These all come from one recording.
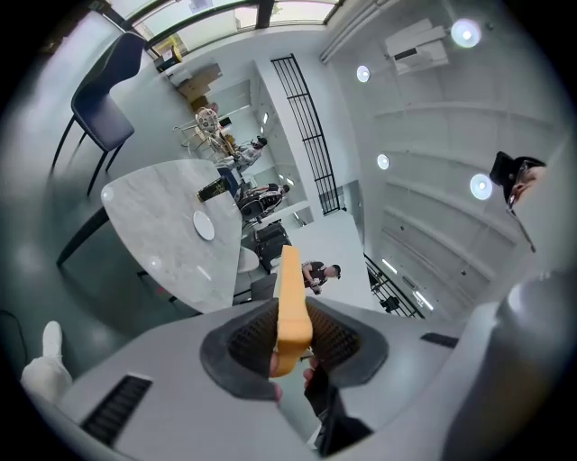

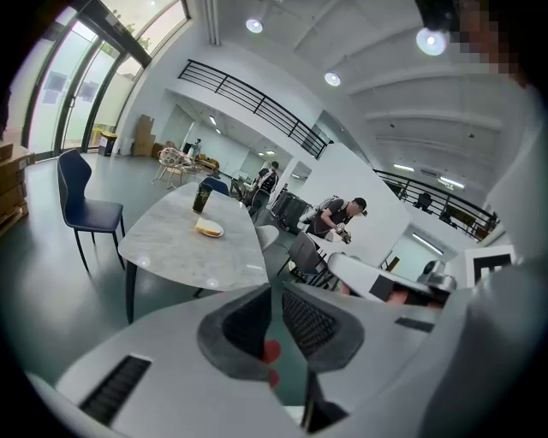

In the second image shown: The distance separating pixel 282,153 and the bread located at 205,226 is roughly 5.3 m.
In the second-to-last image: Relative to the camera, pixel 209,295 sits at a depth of 0.4 m.
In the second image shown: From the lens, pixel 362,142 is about 4.7 m away.
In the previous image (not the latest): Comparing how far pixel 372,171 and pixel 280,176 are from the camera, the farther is pixel 280,176.
